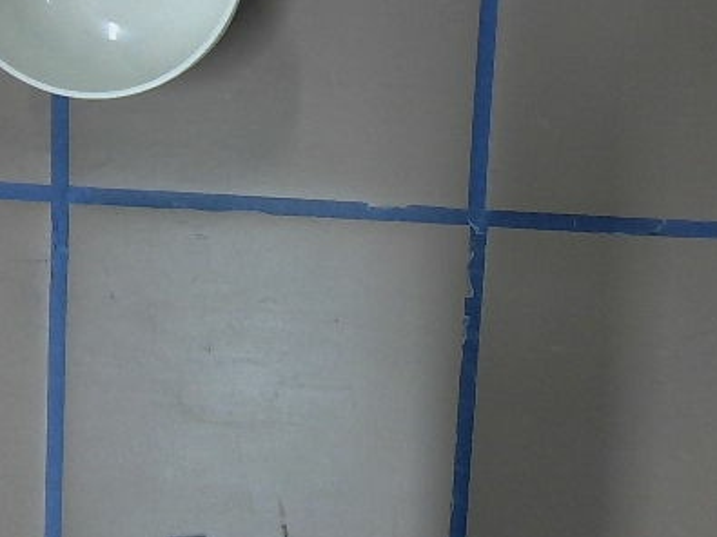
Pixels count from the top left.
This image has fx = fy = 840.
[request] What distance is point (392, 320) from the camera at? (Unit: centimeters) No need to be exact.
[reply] Approx. 49 centimeters
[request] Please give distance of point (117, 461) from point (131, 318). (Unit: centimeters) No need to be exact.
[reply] Approx. 9 centimeters
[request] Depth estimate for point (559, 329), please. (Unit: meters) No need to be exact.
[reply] Approx. 0.49 meters
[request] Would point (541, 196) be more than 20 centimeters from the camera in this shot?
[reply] Yes
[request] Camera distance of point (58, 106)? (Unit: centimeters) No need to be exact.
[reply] Approx. 49 centimeters
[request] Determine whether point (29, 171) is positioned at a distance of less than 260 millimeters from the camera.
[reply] No
